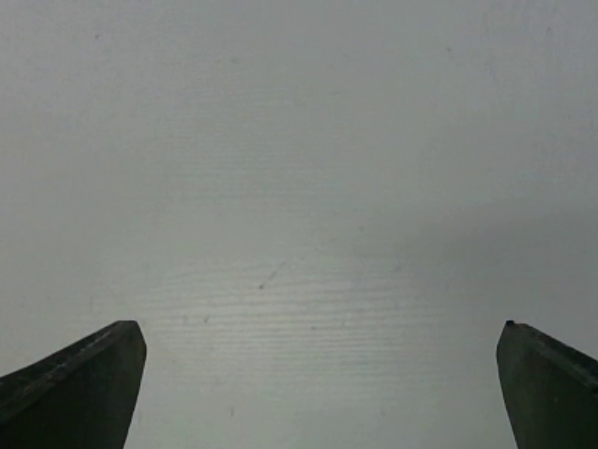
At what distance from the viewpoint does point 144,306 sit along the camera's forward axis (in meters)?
0.335

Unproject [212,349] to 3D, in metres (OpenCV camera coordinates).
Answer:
(-0.047, 0.068, 0.320)

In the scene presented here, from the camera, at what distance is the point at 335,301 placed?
0.314 m

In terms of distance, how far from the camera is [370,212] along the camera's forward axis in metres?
0.323

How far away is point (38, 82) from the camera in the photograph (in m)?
0.391

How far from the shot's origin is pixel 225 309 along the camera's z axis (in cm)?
32.5

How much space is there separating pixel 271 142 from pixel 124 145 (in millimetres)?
91

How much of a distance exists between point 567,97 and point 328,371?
194 millimetres

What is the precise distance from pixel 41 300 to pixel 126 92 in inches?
5.33

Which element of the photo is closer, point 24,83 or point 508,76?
point 508,76

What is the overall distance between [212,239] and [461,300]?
5.51 inches

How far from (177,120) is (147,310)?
11.5cm

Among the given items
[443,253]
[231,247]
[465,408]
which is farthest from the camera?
[231,247]

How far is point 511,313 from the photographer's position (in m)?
0.294

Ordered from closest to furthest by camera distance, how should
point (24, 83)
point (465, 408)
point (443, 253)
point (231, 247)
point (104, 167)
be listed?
point (465, 408) < point (443, 253) < point (231, 247) < point (104, 167) < point (24, 83)

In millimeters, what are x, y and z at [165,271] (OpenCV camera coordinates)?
(-75, 27, 338)

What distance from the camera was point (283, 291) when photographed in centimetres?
32.1

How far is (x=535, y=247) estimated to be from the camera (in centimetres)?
30.0

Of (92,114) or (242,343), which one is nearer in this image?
(242,343)

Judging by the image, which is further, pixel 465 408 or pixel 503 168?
pixel 503 168

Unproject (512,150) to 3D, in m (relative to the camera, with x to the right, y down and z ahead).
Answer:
(0.114, -0.039, 0.316)

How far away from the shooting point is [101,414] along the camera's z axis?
0.122 m

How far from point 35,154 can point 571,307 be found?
1.061 feet
